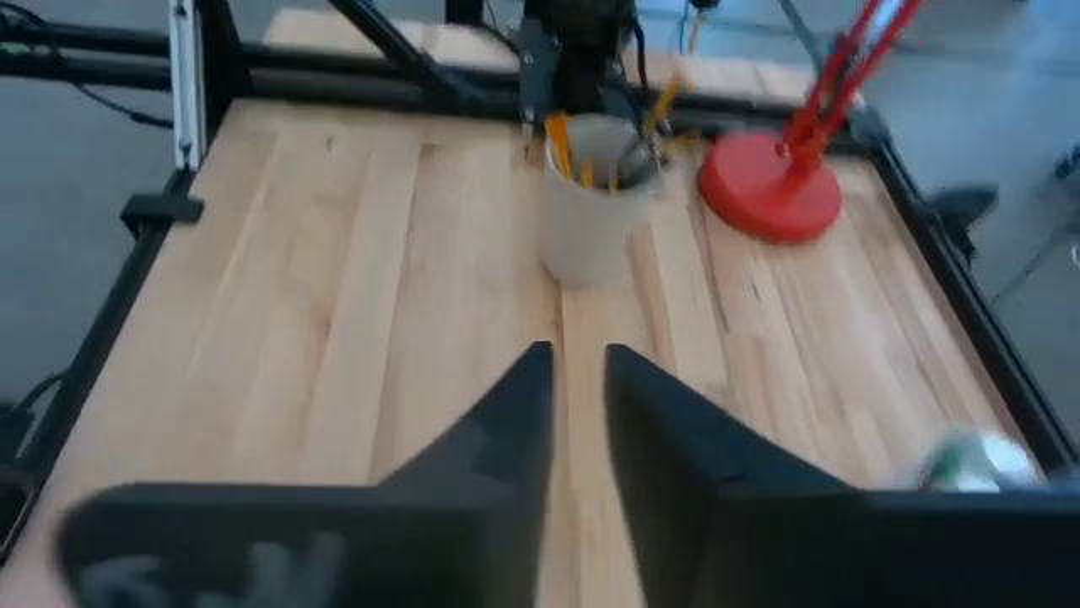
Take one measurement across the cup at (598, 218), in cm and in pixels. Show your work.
Physical span: about 13.7 cm
Edge pixels: (595, 285), (605, 117)
Apparent span = sqrt((605 - 595)^2 + (285 - 117)^2) = 168 px
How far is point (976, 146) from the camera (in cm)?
224.6
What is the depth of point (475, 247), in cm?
49.0
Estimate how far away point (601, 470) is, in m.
0.388
